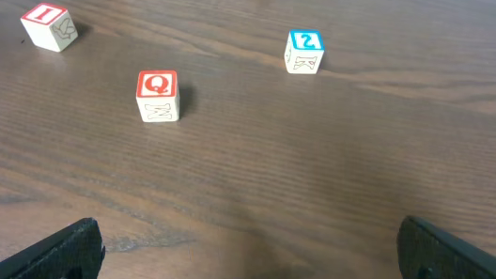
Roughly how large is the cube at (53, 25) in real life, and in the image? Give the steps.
Real size ≈ 4.4 cm
Opposite edges: (31, 38), (70, 16)
Apparent size = √((70 - 31)² + (38 - 16)²) = 45 px
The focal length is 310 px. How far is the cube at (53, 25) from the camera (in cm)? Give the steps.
Depth = focal length · real size / apparent size = 310 · 4.4 / 45 = 30.3 cm
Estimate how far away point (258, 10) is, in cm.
36.7
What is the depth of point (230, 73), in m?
0.298
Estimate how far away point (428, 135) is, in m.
0.272
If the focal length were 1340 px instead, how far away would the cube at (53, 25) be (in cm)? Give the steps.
Depth = focal length · real size / apparent size = 1340 · 4.4 / 45 = 131.0 cm
